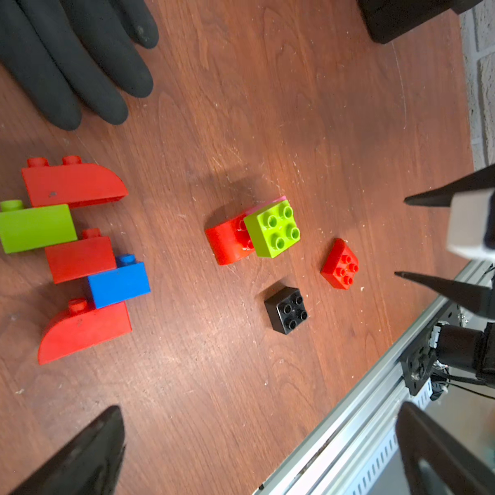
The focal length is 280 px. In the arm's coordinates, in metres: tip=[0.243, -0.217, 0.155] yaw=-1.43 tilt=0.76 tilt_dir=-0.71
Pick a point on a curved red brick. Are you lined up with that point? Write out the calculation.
Curved red brick: at (71, 184)
Going straight down, the gripper lands at: (154, 324)
Offset right in the image: about -0.052 m
Offset up in the image: about 0.086 m
Image right, in the arm's axes = (cos(yaw), sin(yaw)) = (cos(-1.43), sin(-1.43)) = (0.140, -0.990)
Image up, in the arm's axes = (-sin(yaw), cos(yaw)) = (0.990, 0.140)
Move = offset right * image right + offset up * image up = -0.052 * (0.140, -0.990) + 0.086 * (0.990, 0.140) = (0.078, 0.064) m
Target = tip + move = (0.243, -0.217) + (0.078, 0.064) = (0.321, -0.153) m
Distance to move = sqrt(0.078^2 + 0.064^2) = 0.101 m
Lined up (within 0.02 m)? 0.101 >= 0.02, so no
